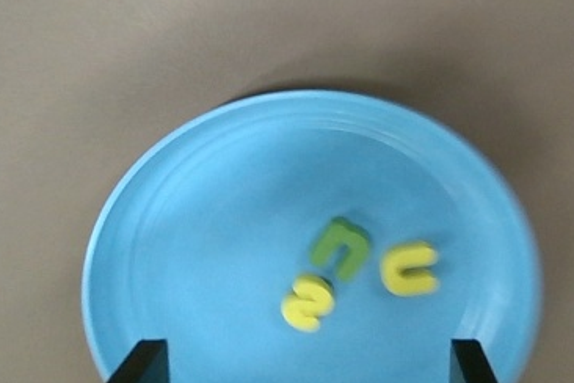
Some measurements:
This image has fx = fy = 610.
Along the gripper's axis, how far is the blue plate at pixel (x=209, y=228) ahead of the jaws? 111 mm
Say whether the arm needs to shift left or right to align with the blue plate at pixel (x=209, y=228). left
